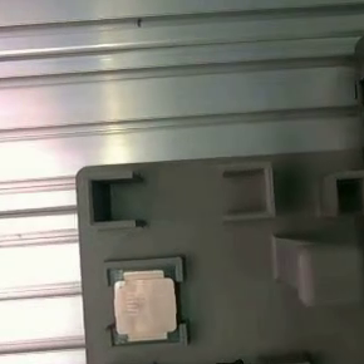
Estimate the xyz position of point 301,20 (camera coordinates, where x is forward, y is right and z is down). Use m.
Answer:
(0.379, 0.092, -0.124)

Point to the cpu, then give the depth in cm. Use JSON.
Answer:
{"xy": [147, 305], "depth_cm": 34.9}

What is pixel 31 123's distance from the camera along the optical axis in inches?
15.01

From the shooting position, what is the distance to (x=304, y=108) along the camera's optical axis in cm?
37.4

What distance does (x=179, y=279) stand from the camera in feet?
1.155

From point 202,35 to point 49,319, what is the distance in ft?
0.794

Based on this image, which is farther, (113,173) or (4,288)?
(4,288)

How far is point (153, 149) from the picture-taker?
37.6cm

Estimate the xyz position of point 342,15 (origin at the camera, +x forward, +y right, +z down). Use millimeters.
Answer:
(377, 124, -128)

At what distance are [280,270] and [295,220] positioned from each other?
4.0 centimetres

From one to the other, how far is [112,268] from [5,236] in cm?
8.9

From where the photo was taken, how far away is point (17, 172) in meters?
0.379

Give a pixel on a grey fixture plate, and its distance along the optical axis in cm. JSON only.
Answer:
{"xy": [229, 265], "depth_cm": 36.3}

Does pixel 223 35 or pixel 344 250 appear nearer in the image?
pixel 344 250

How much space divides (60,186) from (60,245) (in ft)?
0.144

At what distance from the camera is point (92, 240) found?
0.368 metres

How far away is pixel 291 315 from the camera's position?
0.359 metres

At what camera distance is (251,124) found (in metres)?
0.374

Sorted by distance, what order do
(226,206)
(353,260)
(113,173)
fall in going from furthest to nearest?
(226,206)
(113,173)
(353,260)
